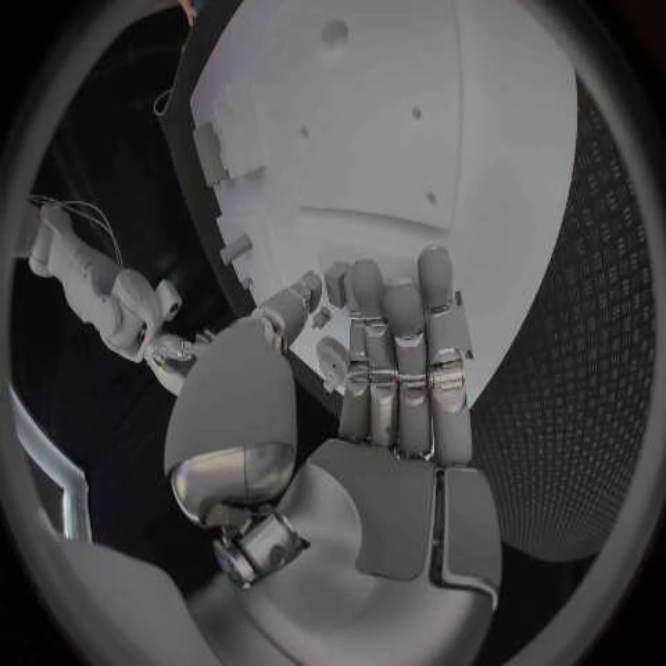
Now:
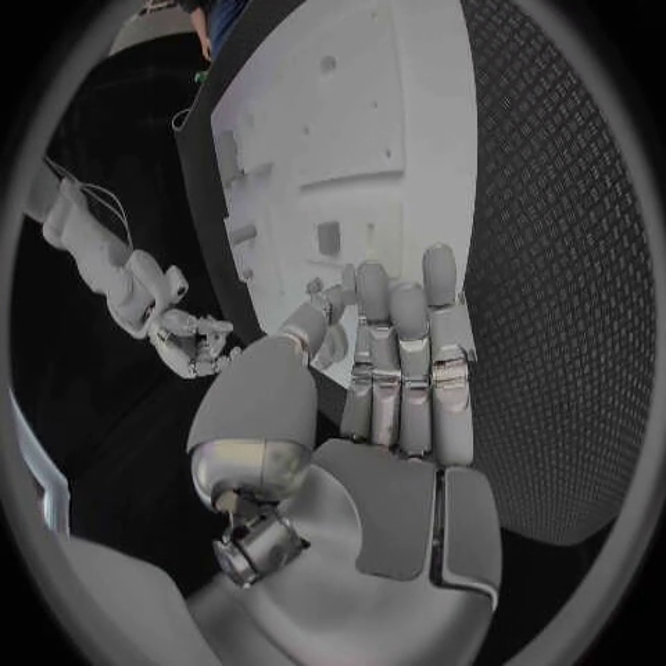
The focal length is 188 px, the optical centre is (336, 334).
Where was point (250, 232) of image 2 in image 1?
[245, 244]
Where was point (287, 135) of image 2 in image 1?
[281, 133]
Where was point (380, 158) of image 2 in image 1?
[421, 203]
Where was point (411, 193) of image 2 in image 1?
[457, 257]
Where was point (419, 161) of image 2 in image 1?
[477, 216]
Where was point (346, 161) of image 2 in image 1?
[366, 191]
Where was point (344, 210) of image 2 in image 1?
[362, 255]
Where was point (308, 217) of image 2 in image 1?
[313, 246]
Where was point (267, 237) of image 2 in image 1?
[264, 255]
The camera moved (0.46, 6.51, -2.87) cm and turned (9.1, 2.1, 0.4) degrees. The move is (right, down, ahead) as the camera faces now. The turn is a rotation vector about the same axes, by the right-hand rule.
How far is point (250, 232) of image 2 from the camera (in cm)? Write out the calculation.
Match in image 1: (245, 244)
Lens distortion: too large to triangulate
Depth by eye ≈ 23.3 cm
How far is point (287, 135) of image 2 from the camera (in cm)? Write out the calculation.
Match in image 1: (281, 133)
Lens distortion: too large to triangulate
Depth by eye ≈ 15.0 cm
